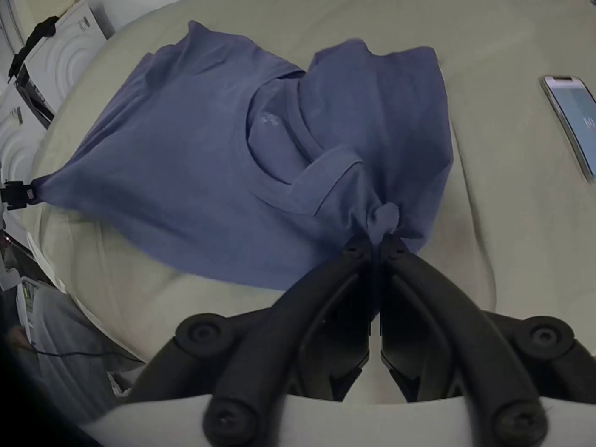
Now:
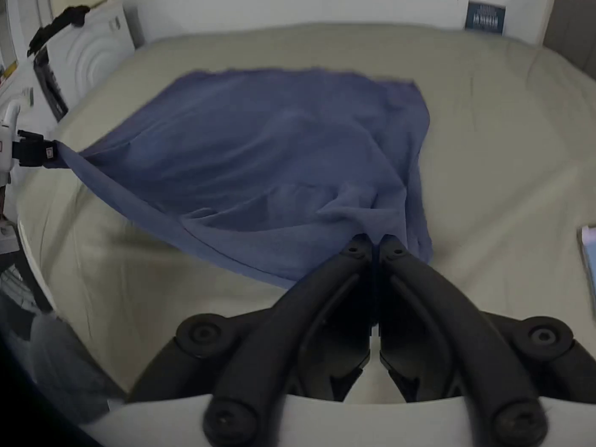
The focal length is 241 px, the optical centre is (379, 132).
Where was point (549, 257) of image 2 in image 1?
[505, 94]
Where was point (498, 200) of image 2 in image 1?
[439, 47]
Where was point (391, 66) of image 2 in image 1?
out of view
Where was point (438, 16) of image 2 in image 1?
out of view
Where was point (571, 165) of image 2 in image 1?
[526, 25]
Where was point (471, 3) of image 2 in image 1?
out of view
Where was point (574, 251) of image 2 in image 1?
[538, 92]
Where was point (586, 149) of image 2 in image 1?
[543, 15]
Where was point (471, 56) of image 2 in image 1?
out of view
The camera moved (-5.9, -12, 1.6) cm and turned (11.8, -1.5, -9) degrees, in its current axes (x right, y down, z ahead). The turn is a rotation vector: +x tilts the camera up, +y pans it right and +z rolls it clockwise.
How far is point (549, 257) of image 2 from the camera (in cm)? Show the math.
Match in image 1: (505, 94)
Lens distortion: too large to triangulate
Estimated depth ≈ 21.6 cm
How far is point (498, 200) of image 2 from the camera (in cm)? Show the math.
Match in image 1: (439, 47)
Lens distortion: too large to triangulate
Estimated depth ≈ 28.0 cm
